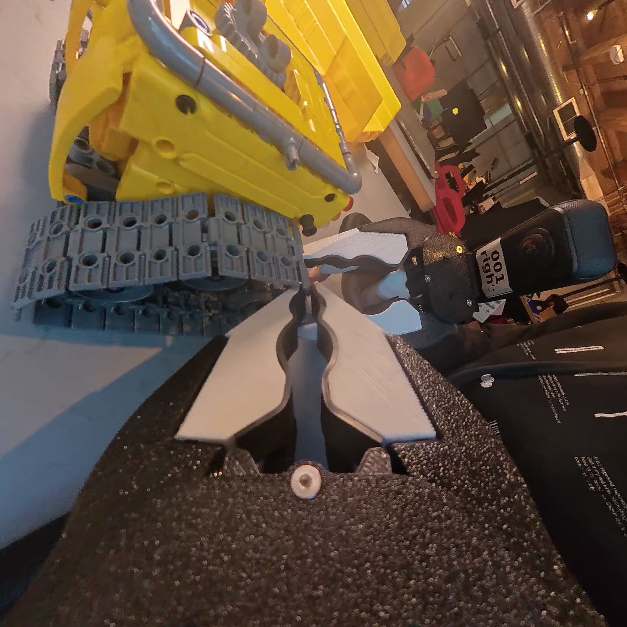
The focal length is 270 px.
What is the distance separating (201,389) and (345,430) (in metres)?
0.041

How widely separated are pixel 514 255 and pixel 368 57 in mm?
605

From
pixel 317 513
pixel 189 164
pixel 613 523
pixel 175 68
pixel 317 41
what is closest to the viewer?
pixel 317 513

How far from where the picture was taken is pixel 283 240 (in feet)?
0.406

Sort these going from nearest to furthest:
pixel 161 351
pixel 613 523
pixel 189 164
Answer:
1. pixel 189 164
2. pixel 161 351
3. pixel 613 523

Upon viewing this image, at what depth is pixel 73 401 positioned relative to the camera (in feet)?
0.372

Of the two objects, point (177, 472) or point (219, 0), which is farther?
point (219, 0)

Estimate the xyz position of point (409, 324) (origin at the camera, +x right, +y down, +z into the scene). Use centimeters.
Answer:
(7.0, 0.8, 19.4)

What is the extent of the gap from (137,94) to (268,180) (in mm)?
46

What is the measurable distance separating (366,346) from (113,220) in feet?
0.337

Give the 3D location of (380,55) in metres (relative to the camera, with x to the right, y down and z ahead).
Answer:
(0.196, -0.752, 0.775)

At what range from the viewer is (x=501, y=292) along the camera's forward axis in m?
0.194

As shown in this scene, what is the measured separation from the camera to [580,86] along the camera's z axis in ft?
14.613

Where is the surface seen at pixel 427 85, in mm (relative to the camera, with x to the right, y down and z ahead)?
(1225, -2439, 2853)

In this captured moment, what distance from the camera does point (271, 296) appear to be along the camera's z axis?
0.154m

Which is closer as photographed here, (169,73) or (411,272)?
(169,73)

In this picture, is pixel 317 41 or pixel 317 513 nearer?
pixel 317 513

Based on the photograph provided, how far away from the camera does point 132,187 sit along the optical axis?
98 millimetres

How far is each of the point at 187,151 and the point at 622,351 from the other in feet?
1.192

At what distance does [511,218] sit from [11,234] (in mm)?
1365

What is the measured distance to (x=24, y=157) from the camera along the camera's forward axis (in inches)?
5.24

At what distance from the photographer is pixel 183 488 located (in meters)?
0.051

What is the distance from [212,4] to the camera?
0.093 metres
